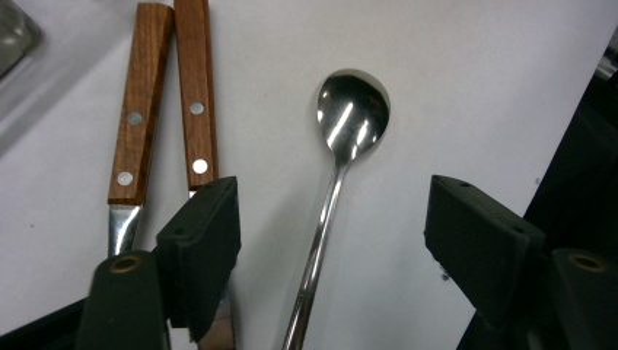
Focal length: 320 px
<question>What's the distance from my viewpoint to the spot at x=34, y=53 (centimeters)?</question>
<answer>14.7 cm</answer>
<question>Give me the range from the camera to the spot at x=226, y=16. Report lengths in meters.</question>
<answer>0.164 m</answer>
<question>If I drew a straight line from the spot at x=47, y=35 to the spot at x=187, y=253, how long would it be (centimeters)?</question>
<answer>15.5 cm</answer>
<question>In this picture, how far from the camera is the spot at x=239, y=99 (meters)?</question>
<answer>0.156 m</answer>
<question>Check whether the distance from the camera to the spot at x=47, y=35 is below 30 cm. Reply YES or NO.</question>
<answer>YES</answer>
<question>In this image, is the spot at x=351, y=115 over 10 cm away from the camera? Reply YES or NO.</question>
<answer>YES</answer>
